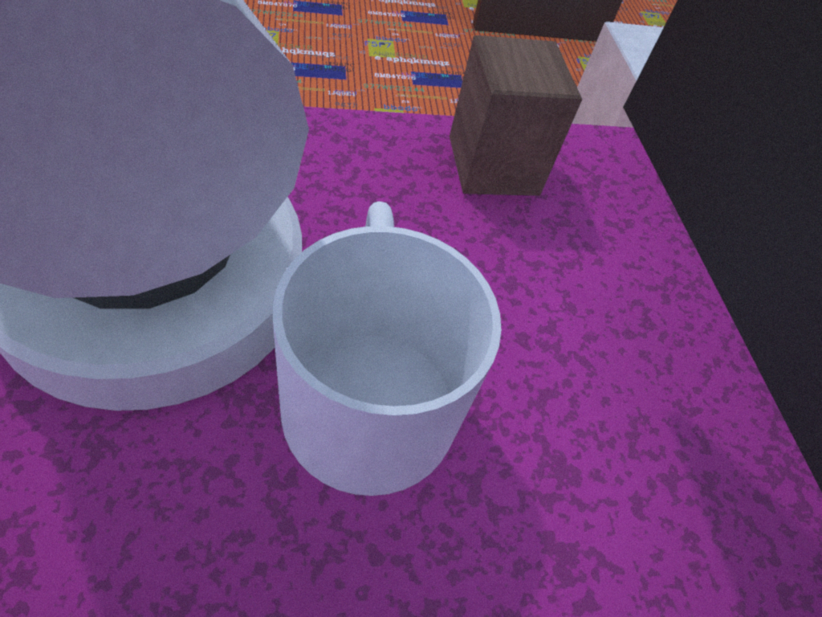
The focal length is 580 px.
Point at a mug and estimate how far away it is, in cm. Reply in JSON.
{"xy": [380, 350], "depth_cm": 27.4}
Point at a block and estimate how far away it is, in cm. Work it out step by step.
Pixel: (511, 115)
Edge pixels: (497, 194), (534, 39)
Size in the image = sqrt((534 - 497)^2 + (194 - 39)^2) = 159 px
Physical size ≈ 8.8 cm
Distance from the camera = focal length * physical size / size in the image = 580 * 8.8 / 159 = 32.1 cm
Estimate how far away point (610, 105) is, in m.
1.489
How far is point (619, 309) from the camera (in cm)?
31.6
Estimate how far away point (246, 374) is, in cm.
26.1
